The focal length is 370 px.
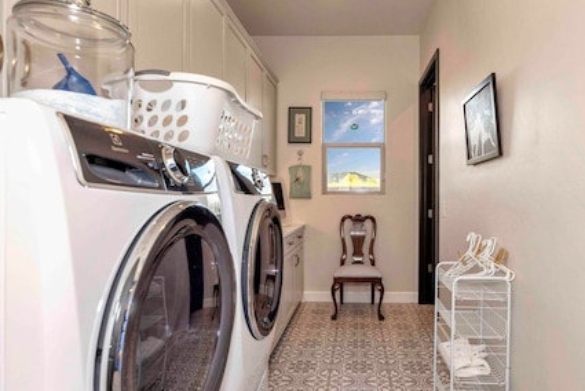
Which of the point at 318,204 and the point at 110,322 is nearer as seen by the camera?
the point at 110,322

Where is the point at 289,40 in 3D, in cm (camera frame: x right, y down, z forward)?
(2, -165, 404)

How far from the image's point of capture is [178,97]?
131 cm

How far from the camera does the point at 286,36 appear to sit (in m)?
4.03

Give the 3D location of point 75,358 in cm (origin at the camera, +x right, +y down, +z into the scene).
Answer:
(-30, 23, 57)

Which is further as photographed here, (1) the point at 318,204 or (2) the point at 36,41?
(1) the point at 318,204

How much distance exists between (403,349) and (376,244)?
1397 mm

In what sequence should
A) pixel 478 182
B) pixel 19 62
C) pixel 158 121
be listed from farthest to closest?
pixel 478 182 → pixel 158 121 → pixel 19 62

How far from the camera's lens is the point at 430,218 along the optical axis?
362 centimetres

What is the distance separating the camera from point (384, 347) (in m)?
2.64

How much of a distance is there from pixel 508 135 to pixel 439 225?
4.93 ft

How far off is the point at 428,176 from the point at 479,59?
187 centimetres

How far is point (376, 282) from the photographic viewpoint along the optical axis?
3306 mm

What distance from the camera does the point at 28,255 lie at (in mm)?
567

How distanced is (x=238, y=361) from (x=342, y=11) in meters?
3.23

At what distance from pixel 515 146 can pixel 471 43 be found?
36.6 inches

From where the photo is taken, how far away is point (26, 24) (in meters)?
1.11

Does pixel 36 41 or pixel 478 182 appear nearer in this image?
pixel 36 41

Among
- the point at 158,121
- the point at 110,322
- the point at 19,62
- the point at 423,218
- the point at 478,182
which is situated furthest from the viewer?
the point at 423,218

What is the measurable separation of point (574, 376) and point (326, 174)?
3.11 meters

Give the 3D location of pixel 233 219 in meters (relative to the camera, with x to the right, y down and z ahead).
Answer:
(-0.16, 0.07, 1.10)

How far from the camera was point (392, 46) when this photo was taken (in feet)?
12.6

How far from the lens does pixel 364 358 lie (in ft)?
8.17
